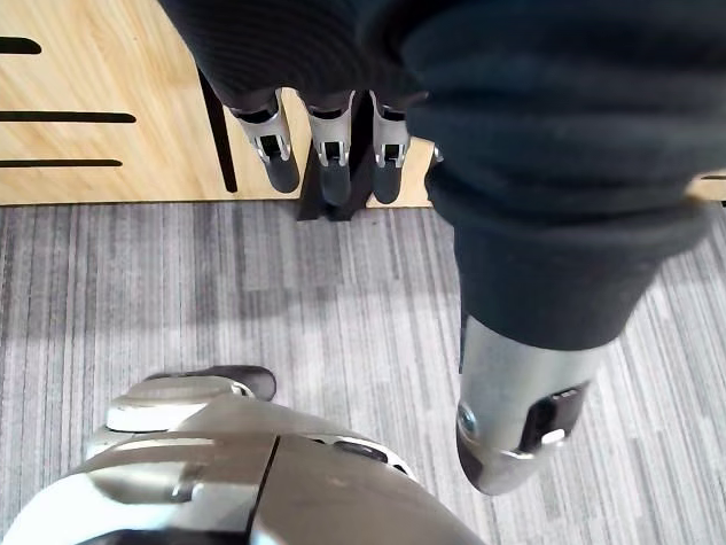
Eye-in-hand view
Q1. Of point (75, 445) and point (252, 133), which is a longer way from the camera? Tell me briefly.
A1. Farther: point (75, 445)

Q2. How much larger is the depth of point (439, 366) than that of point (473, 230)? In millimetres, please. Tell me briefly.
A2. Point (439, 366) is 577 millimetres farther back.

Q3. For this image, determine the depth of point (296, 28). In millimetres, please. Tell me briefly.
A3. Somewhere near 69 millimetres.

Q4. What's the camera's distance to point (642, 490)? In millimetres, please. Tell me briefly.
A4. The camera is 673 millimetres from point (642, 490).

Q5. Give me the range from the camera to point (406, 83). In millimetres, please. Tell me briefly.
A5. About 83 millimetres from the camera.

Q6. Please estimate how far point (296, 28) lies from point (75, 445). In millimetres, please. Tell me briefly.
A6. About 669 millimetres apart.

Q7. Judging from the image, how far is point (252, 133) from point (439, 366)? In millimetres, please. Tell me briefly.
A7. 585 millimetres or so.

